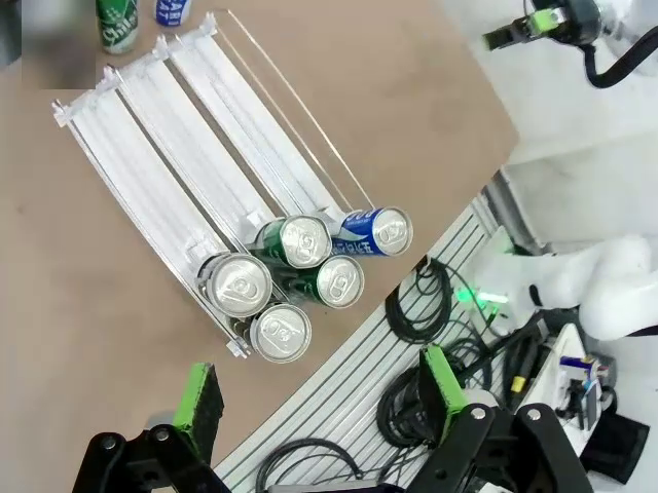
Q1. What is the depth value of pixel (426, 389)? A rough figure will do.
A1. 136 millimetres.

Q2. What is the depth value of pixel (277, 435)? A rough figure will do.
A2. 611 millimetres.

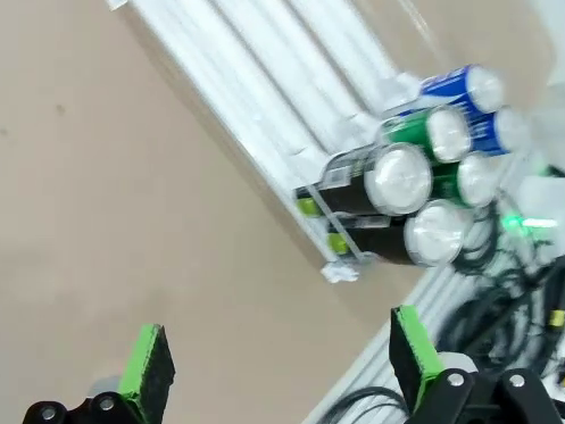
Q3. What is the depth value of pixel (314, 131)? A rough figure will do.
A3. 424 millimetres.

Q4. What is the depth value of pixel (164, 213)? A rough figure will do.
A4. 367 millimetres.

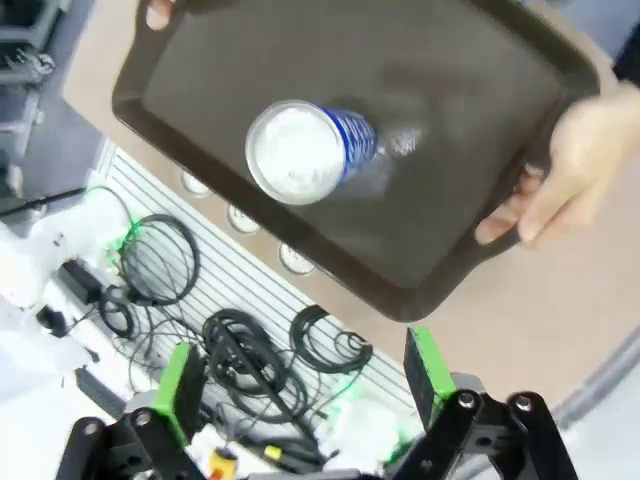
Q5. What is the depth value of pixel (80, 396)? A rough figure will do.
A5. 1031 millimetres.

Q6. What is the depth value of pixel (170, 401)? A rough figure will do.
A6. 108 millimetres.

